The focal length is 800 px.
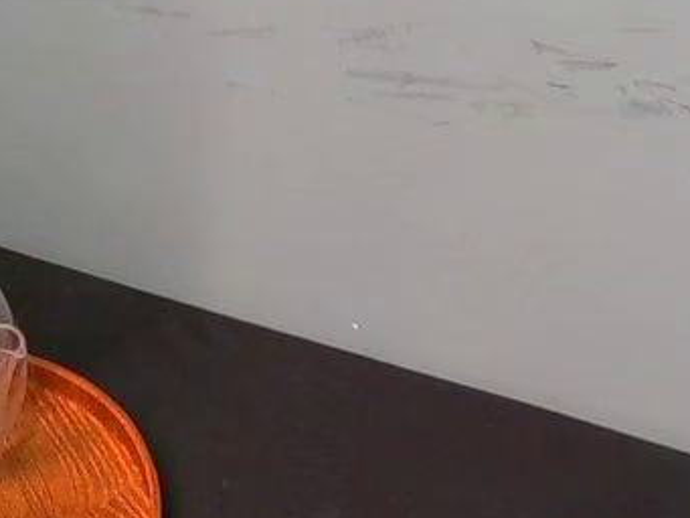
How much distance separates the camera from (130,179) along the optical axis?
52.5 centimetres

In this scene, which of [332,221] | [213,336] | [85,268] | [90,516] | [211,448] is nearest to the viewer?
[90,516]

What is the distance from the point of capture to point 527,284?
0.405 m

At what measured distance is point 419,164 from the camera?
0.415 meters

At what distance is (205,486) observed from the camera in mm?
363

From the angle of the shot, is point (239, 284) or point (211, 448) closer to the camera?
point (211, 448)

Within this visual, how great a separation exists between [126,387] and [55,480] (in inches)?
3.48

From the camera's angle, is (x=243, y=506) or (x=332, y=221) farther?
(x=332, y=221)

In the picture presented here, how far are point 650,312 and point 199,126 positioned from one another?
274 millimetres

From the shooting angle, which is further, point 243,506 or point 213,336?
point 213,336

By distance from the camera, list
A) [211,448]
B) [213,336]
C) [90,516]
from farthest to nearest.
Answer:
[213,336]
[211,448]
[90,516]

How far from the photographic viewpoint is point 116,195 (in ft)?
1.760

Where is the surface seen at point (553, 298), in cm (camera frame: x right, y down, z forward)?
(10.7, 2.0, 40.1)

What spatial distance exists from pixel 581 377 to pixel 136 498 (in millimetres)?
227

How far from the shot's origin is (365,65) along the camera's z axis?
41.2 cm

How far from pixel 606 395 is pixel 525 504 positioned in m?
0.085

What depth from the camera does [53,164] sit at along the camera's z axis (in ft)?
1.828

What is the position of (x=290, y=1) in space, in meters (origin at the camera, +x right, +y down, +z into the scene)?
(-0.027, -0.130, 0.423)

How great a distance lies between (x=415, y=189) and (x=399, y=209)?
1.5 centimetres

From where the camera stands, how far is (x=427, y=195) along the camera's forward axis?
0.418m

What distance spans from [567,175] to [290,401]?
0.613ft

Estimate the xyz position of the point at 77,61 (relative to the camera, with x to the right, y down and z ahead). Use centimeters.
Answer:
(-16.0, -11.8, 51.4)

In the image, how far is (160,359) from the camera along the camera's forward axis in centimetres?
47.0
